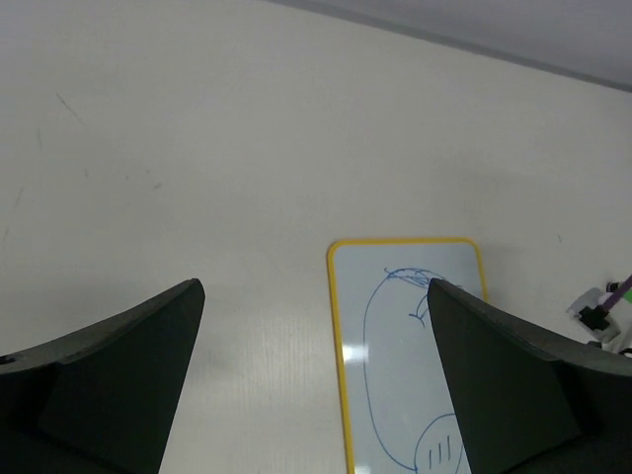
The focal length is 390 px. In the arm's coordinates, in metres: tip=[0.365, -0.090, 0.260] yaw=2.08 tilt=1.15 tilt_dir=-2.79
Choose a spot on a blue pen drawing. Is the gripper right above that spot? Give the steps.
Blue pen drawing: pixel (420, 439)
Spot straight below the gripper: (234, 318)
Offset right in the image ≈ 0.205 m
Offset up in the image ≈ -0.127 m
Image right, in the arm's axes = (cos(yaw), sin(yaw)) = (cos(2.08), sin(2.08)) = (-0.487, 0.873)
Image up, in the arm's axes = (-sin(yaw), cos(yaw)) = (-0.873, -0.487)
Move = offset right × image right + offset up × image up = 0.205 × (-0.487, 0.873) + (-0.127) × (-0.873, -0.487) = (0.011, 0.241) m
New position = tip + move = (0.365, -0.090) + (0.011, 0.241) = (0.376, 0.151) m
Length of the move = √(0.011² + 0.241²) = 0.241 m
Lined up (within 0.02 m)? 0.241 ≥ 0.02, so no
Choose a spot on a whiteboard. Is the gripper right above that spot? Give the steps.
Whiteboard: pixel (398, 412)
Spot straight below the gripper: (234, 318)
Offset right in the image ≈ 0.180 m
Offset up in the image ≈ -0.098 m
Image right, in the arm's axes = (cos(yaw), sin(yaw)) = (cos(2.08), sin(2.08)) = (-0.487, 0.873)
Image up, in the arm's axes = (-sin(yaw), cos(yaw)) = (-0.873, -0.487)
Move = offset right × image right + offset up × image up = 0.180 × (-0.487, 0.873) + (-0.098) × (-0.873, -0.487) = (-0.002, 0.205) m
New position = tip + move = (0.365, -0.090) + (-0.002, 0.205) = (0.363, 0.115) m
Length of the move = √((-0.002)² + 0.205²) = 0.205 m
Lined up (within 0.02 m)? 0.205 ≥ 0.02, so no
